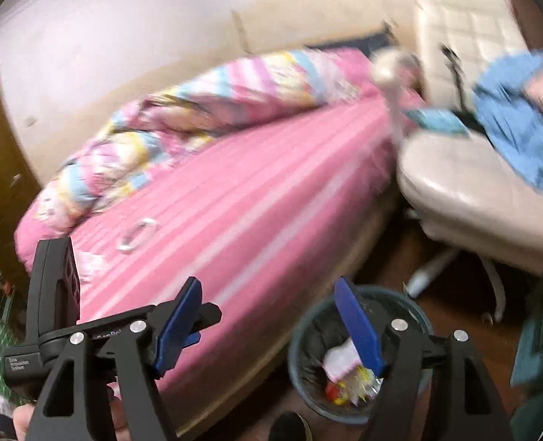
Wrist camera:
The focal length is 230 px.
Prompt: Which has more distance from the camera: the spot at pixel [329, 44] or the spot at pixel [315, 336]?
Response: the spot at pixel [329, 44]

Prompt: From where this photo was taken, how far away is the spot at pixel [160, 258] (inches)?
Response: 14.0 inches

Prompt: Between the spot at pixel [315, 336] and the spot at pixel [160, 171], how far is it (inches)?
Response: 26.9 inches

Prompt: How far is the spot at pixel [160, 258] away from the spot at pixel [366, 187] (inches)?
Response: 18.3 inches

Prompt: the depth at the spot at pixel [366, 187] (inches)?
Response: 20.1 inches

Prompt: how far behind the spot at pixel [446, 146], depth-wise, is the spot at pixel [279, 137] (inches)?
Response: 9.4 inches

